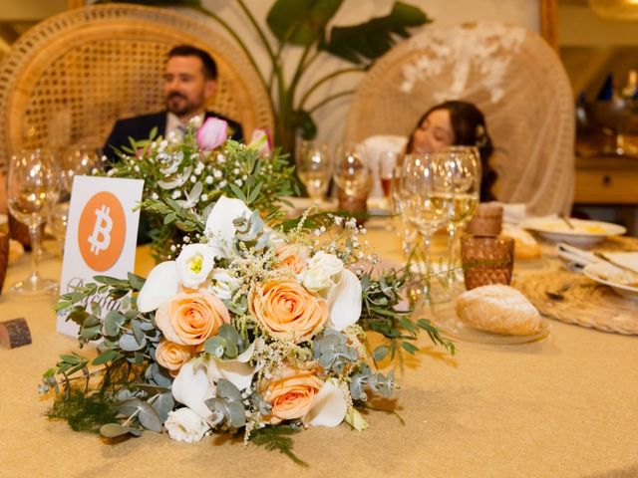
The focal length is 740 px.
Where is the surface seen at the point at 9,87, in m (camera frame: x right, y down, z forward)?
(-1.14, -0.56, 2.73)

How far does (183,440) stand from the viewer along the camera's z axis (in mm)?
688

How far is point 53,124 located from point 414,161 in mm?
2102

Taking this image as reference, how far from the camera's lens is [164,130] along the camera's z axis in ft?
10.6

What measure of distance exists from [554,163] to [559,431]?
8.31ft

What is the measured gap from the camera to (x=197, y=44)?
125 inches

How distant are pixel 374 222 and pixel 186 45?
152cm

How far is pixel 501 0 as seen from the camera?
373 cm

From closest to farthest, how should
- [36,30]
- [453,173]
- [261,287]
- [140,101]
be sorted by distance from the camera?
[261,287], [453,173], [36,30], [140,101]

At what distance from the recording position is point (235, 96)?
322 centimetres

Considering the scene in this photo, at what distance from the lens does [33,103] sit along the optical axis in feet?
9.34

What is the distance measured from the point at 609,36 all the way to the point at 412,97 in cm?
149

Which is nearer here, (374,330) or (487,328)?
(374,330)

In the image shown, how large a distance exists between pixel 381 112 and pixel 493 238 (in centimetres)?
220

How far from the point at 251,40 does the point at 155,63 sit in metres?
0.57

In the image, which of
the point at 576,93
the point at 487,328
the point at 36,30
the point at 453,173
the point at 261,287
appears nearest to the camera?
the point at 261,287

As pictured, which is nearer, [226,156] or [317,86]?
[226,156]

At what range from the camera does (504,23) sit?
3.25 meters

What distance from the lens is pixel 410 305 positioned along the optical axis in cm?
87

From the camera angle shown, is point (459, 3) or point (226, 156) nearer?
point (226, 156)

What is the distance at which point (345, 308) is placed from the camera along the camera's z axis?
0.71m

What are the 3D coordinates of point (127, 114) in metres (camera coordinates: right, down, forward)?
(-0.85, -0.55, 3.28)

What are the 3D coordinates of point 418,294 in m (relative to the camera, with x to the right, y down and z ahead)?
(0.15, 0.09, 1.15)
